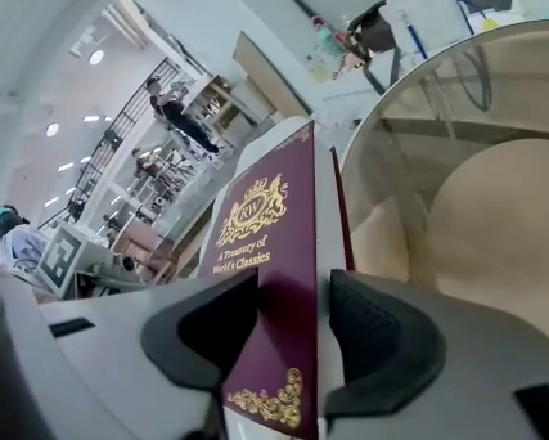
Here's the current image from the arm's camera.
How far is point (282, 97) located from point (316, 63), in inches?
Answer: 27.8in
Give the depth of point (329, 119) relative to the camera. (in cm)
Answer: Point (329, 119) sits about 74.1cm away.
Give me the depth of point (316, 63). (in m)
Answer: That's 0.821m.
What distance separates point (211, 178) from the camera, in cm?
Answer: Estimated at 239.1cm.
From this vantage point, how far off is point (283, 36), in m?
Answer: The depth is 0.776m.
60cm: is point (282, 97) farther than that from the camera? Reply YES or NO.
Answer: YES
